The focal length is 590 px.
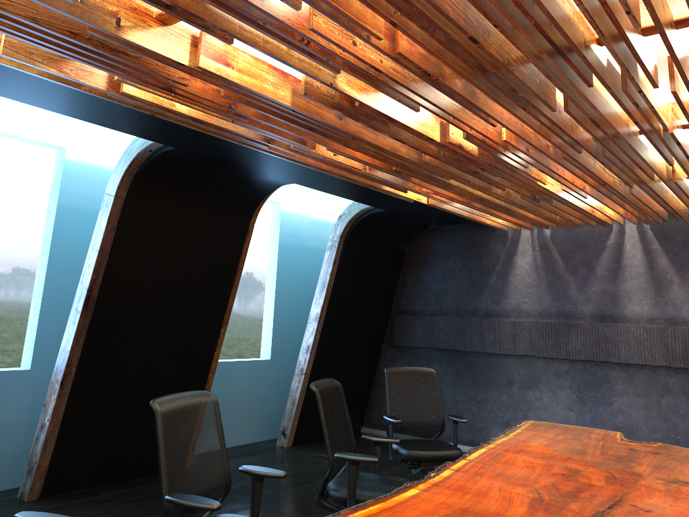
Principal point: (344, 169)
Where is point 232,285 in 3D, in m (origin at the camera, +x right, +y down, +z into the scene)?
(-1.24, 1.28, 6.52)

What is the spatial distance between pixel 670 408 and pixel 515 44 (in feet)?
19.1

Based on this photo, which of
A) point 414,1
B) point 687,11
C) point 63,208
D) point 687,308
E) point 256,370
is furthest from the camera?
point 256,370

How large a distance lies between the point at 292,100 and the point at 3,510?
430cm

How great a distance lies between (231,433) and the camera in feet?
24.8

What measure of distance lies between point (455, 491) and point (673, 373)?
475 cm

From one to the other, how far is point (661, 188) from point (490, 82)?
344 centimetres

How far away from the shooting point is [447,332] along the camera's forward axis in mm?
8388

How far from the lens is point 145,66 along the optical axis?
311 centimetres

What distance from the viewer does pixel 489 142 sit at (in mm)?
4191

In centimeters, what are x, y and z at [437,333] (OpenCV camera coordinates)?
(134, 235, 847)

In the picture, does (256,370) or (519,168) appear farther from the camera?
(256,370)

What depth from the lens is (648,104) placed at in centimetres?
327

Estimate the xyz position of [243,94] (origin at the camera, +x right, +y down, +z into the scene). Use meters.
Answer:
(-0.60, -0.44, 3.48)

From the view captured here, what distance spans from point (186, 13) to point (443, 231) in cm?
678

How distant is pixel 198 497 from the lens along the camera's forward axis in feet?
9.35

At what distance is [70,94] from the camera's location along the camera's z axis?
3.91m

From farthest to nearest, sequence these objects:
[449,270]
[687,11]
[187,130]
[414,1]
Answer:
[449,270] > [187,130] > [687,11] > [414,1]

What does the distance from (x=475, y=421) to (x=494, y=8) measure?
6844mm

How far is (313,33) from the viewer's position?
271 cm

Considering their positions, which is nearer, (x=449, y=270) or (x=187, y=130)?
(x=187, y=130)

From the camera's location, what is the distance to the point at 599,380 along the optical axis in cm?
709
